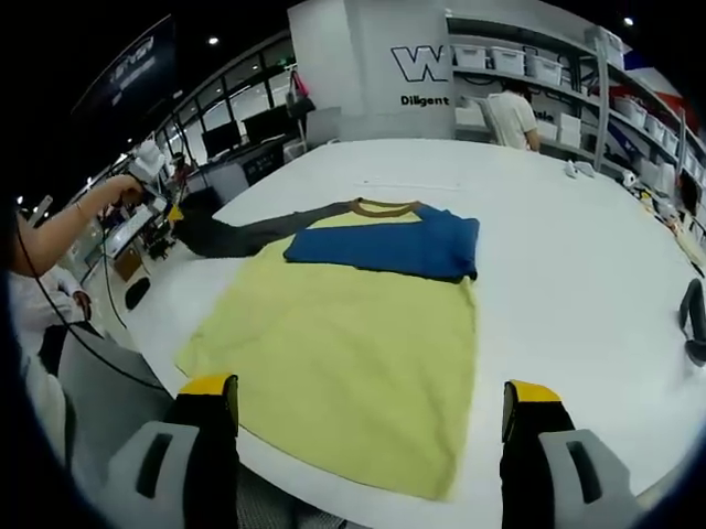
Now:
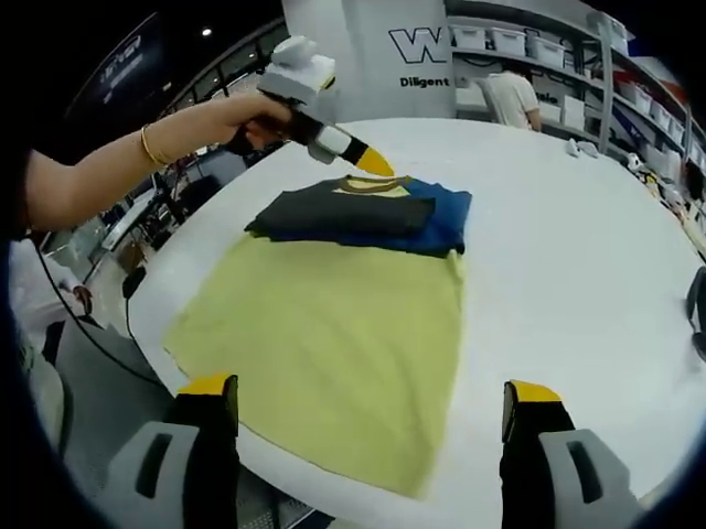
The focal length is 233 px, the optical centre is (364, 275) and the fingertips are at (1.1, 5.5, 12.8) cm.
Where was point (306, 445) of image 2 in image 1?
[327, 458]
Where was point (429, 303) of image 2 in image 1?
[446, 326]
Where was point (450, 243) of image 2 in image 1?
[463, 269]
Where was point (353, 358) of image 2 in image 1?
[375, 377]
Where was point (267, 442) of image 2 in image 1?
[286, 454]
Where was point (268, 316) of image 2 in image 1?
[288, 338]
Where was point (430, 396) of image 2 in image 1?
[449, 409]
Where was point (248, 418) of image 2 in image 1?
[266, 432]
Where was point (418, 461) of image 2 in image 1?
[440, 468]
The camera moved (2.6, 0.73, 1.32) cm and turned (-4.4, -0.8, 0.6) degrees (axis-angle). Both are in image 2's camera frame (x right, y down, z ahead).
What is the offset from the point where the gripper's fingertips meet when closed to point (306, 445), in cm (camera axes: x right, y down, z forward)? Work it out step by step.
In image 1: (327, 458)
Lens distortion: too large to triangulate
Depth by eye ~ 14.5 cm
Right of the camera ~ -4.7 cm
Down from the camera ~ 13.6 cm
From the fingertips = (right, down, depth) - fingertips = (-4.7, 13.6, 14.5) - (1.1, 5.5, 12.8) = (-5.8, 8.1, 1.7) cm
Would the fingertips close on that exact spot? no
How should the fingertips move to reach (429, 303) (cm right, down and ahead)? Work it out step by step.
In image 1: (446, 326)
Lens distortion: too large to triangulate
Depth by eye ~ 21.9 cm
Right of the camera ~ 6.3 cm
Down from the camera ~ 2.7 cm
From the fingertips = (right, down, depth) - fingertips = (6.3, 2.7, 21.9) - (1.1, 5.5, 12.8) = (5.2, -2.8, 9.1) cm
Would the fingertips close on that exact spot? no
